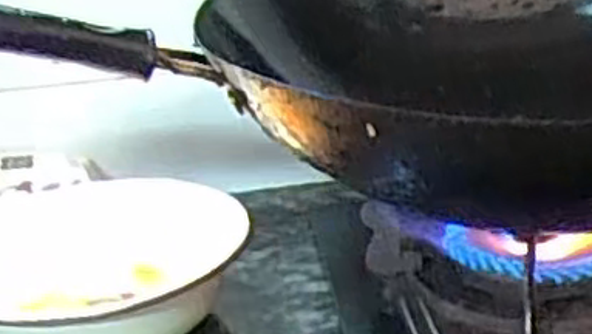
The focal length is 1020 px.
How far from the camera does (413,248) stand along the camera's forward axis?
647 millimetres

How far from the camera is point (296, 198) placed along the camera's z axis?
2.724 feet

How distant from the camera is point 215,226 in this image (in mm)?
682

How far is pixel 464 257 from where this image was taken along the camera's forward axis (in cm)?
61.7

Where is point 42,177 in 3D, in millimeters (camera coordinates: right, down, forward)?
(-190, 8, 794)

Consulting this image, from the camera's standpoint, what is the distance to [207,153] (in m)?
0.838

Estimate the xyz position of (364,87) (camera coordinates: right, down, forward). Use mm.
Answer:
(45, -52, 668)

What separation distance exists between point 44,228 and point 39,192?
0.032 metres

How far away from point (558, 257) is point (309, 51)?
206 mm

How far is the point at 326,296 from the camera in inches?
26.69

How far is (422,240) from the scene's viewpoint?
2.074 feet

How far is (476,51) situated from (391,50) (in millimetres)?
57

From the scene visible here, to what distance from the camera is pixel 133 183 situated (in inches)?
28.76

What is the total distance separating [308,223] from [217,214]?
125 mm

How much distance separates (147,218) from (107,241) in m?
0.032

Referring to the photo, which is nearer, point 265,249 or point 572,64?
point 572,64

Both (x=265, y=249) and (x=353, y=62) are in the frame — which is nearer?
(x=353, y=62)

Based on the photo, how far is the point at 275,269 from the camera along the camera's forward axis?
71.7 centimetres

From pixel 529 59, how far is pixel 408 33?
83 mm

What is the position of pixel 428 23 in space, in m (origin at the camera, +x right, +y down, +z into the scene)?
(0.088, -0.094, 0.669)
